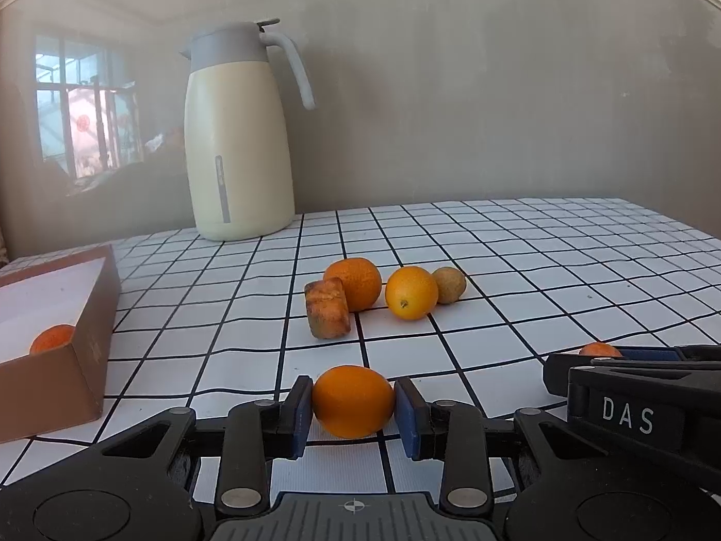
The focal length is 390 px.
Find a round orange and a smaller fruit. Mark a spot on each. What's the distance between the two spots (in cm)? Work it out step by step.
Round orange: pixel (410, 288), depth ≈ 23.4 cm
Smaller fruit: pixel (451, 280), depth ≈ 25.4 cm
Offset across the image ≈ 3.1 cm
Depth offset = 25.4 - 23.4 = 2.0 cm
Distance = √(offset across the image² + depth offset²) = √(3.1² + 2.0²) = 3.7 cm
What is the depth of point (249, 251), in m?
0.409
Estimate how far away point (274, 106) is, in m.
0.418
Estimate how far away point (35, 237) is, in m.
0.543
